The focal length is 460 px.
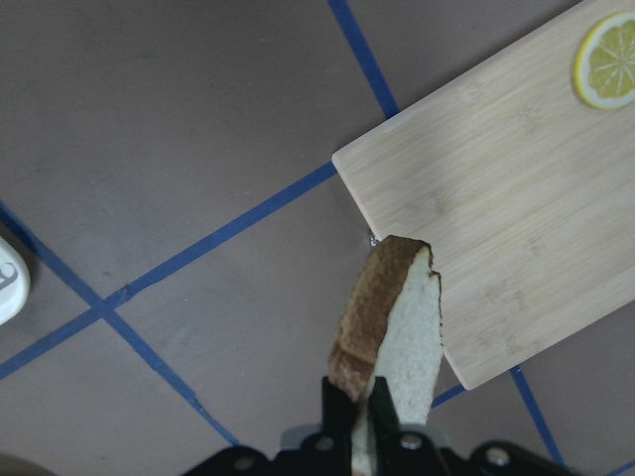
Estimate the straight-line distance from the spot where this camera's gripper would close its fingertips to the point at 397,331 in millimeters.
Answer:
30

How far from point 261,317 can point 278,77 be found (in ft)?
0.56

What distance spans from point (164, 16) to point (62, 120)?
3.32 inches

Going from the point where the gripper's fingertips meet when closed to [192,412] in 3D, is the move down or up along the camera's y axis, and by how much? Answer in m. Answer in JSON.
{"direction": "down", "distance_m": 0.083}

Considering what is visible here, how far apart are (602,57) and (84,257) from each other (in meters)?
0.35

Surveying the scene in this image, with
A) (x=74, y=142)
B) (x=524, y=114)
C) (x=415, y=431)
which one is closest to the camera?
(x=415, y=431)

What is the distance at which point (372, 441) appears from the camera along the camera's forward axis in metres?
0.14

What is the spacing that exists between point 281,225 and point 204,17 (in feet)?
0.44

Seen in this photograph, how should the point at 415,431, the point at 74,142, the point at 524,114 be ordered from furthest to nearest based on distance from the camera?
the point at 524,114, the point at 74,142, the point at 415,431

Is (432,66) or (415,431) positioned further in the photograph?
(432,66)

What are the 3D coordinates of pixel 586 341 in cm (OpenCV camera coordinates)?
(23.8, 9.6, 41.3)

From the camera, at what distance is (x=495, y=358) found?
0.38m

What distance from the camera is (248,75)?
0.27 meters

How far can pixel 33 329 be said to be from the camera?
315 mm

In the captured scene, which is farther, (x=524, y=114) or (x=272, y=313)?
(x=272, y=313)

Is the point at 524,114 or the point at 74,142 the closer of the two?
the point at 74,142

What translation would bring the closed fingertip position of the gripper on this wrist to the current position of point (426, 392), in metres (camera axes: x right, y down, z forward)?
(0.035, 0.010, 0.044)

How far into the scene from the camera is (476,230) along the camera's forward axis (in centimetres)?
32.6

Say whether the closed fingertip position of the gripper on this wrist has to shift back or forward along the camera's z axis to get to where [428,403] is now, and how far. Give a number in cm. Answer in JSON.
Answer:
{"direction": "forward", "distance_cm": 5.0}

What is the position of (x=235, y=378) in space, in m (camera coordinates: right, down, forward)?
(-0.069, 0.113, 0.363)

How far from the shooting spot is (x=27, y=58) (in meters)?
0.25

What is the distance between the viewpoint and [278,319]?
0.35 m

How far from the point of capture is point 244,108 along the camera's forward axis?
280 mm

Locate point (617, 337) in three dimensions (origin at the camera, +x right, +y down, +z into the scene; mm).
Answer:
(269, 94, 418)

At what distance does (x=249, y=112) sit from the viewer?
28.1 cm

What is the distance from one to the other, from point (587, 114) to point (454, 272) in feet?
0.45

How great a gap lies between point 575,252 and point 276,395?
0.26 m
